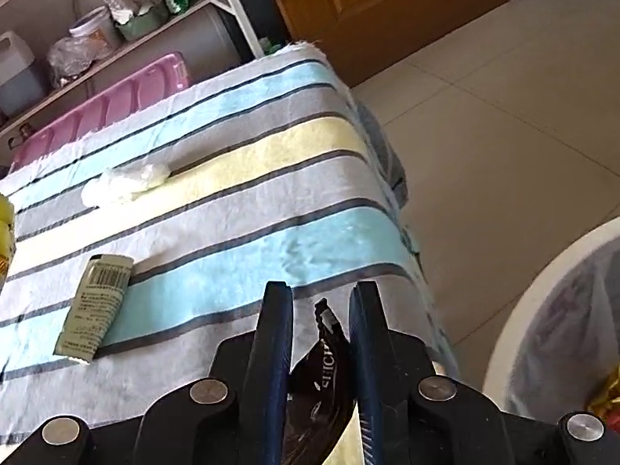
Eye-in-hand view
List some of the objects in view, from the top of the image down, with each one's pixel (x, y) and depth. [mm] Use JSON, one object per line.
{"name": "pink plastic tray", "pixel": [161, 78], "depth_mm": 1084}
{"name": "white crumpled tissue", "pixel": [114, 187], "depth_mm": 350}
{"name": "green snack packet", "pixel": [98, 298], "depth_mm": 268}

